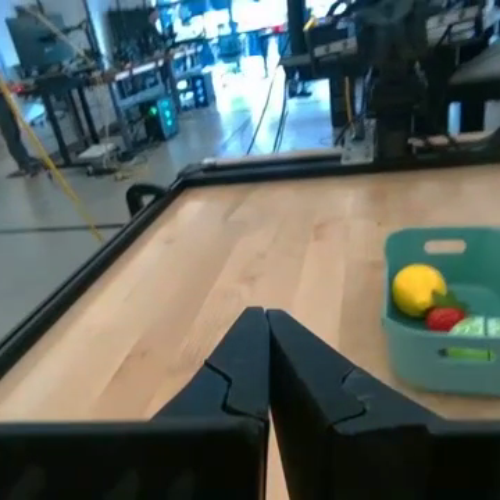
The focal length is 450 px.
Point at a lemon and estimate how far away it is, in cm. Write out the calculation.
Pixel: (417, 282)
Endpoints: (397, 306), (435, 268)
Size in the image = √((435 - 397)² + (306 - 268)²) = 54 px
Physical size ≈ 4.3 cm
Distance = focal length · physical size / size in the image = 450 · 4.3 / 54 = 35.8 cm
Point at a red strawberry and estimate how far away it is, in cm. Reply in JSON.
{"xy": [442, 317], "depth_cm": 33.2}
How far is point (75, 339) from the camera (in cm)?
44.6
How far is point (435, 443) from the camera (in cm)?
3.6
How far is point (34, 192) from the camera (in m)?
3.91
